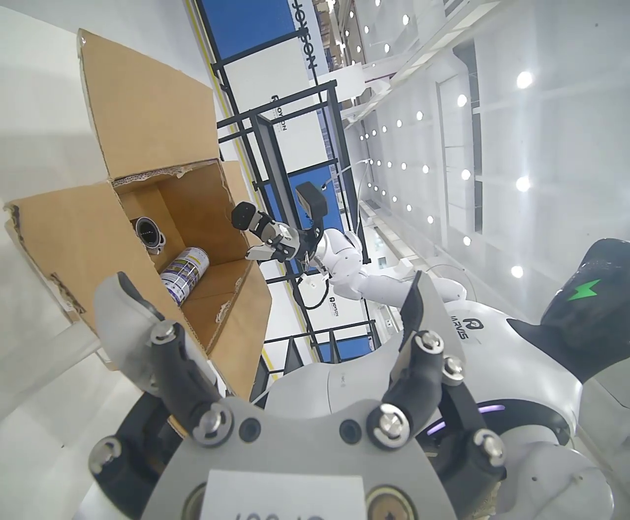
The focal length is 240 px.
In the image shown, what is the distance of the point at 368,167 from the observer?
6.387 m

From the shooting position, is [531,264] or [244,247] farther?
[531,264]

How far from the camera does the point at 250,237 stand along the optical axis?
22.25 inches

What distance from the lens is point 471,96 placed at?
4006 mm

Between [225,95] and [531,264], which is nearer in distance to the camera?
[225,95]

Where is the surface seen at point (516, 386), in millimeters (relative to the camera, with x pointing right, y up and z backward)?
(339, -192, -345)

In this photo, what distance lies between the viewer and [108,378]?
32.0 centimetres

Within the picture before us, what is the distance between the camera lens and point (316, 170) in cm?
311.3

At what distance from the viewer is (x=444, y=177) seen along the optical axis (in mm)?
4845

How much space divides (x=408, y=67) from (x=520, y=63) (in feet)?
5.755

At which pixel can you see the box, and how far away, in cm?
(186,206), 51.0 cm

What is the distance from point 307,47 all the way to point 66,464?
3.591 meters

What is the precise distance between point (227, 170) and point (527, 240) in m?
5.565

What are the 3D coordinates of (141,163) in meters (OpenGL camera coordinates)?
(-0.170, 0.107, -0.243)

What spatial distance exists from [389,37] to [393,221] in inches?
154.68

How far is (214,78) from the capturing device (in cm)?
267.9

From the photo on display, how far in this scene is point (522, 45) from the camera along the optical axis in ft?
9.789

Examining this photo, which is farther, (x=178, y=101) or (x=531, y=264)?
(x=531, y=264)
